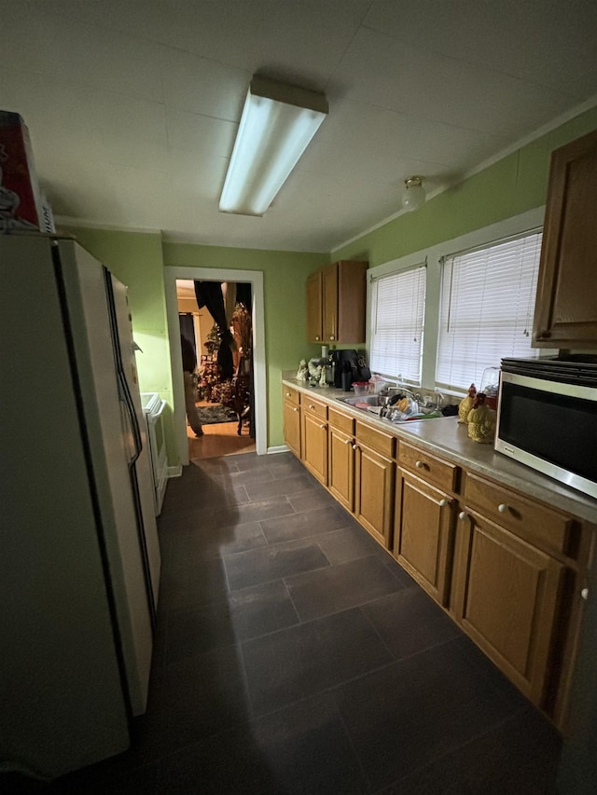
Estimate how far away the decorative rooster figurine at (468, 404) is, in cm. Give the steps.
Endpoints: (474, 384), (460, 422)
Actual size ≈ 22.9 cm
Size in the image = √((474 - 460)² + (422 - 384)²) = 40 px
Focal length ≈ 320 px
Distance from the camera = focal length × actual size / size in the image = 320 × 22.9 / 40 = 183.2 cm
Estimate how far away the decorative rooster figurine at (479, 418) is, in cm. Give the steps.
Endpoints: (483, 393), (480, 443)
Actual size ≈ 24.6 cm
Size in the image = √((483 - 480)² + (443 - 393)²) = 50 px
Distance from the camera = focal length × actual size / size in the image = 320 × 24.6 / 50 = 157.4 cm
